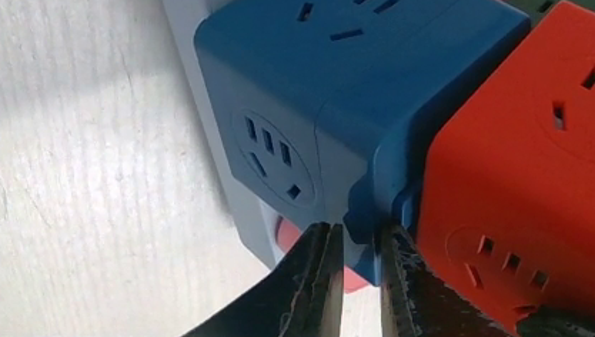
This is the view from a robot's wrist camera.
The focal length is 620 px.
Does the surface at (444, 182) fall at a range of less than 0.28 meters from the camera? yes
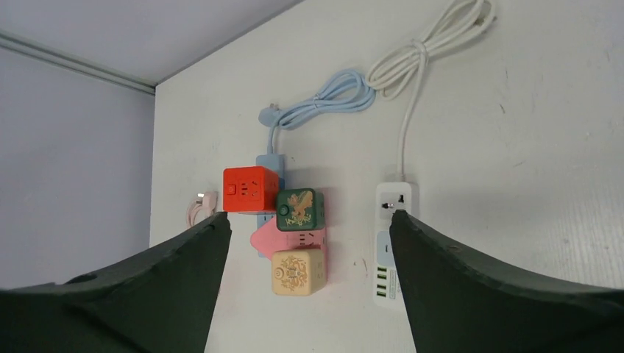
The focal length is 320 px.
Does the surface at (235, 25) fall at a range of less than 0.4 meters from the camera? no
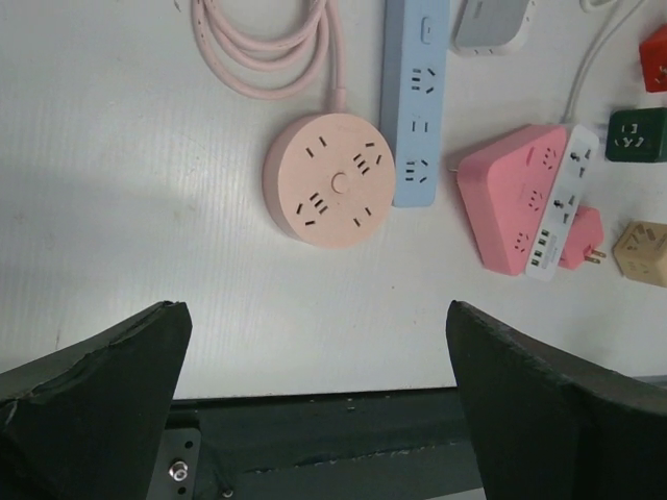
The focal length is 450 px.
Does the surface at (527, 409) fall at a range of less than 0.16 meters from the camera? yes
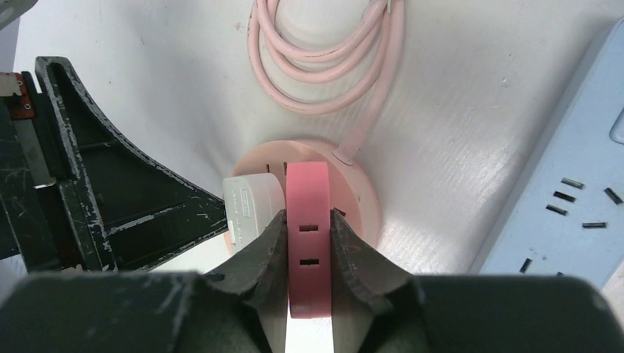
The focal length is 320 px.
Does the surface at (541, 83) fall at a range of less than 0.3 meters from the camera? yes
